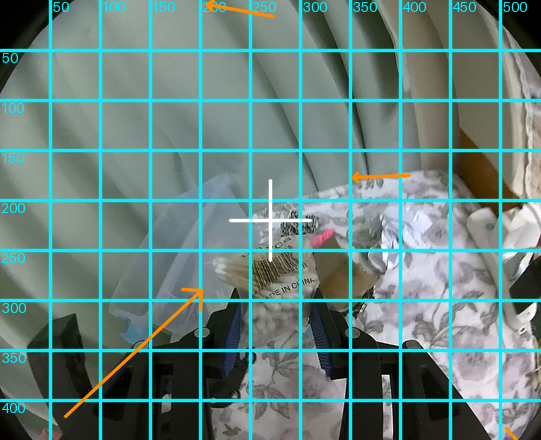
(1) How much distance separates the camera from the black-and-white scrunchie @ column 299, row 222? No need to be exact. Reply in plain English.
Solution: Looking through the camera, the black-and-white scrunchie @ column 299, row 222 is about 38 centimeters away.
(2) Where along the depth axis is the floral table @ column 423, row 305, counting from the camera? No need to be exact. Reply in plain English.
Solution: As far as I can tell, the floral table @ column 423, row 305 is 20 centimeters from the camera.
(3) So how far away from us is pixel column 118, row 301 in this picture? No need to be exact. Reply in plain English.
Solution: Looking through the camera, pixel column 118, row 301 is about 30 centimeters away.
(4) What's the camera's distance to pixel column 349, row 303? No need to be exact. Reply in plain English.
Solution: Looking through the camera, pixel column 349, row 303 is about 23 centimeters away.
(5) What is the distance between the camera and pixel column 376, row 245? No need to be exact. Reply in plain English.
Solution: Looking through the camera, pixel column 376, row 245 is about 22 centimeters away.
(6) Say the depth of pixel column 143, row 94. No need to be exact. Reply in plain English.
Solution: Relative to the camera, pixel column 143, row 94 sits at a depth of 27 centimeters.
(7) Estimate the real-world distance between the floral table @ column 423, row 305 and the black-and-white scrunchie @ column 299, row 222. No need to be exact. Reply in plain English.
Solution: The distance from the floral table @ column 423, row 305 to the black-and-white scrunchie @ column 299, row 222 is 25 centimeters.
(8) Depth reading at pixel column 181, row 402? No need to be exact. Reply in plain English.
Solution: The image puts pixel column 181, row 402 at a depth of 4 centimeters.
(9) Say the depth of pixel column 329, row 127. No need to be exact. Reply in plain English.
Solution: The scene depth at pixel column 329, row 127 is 31 centimeters.
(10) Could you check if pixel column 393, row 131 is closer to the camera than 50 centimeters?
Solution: yes
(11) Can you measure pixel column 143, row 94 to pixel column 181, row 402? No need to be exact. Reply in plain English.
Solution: The distance separating pixel column 143, row 94 and pixel column 181, row 402 is roughly 46 centimeters.
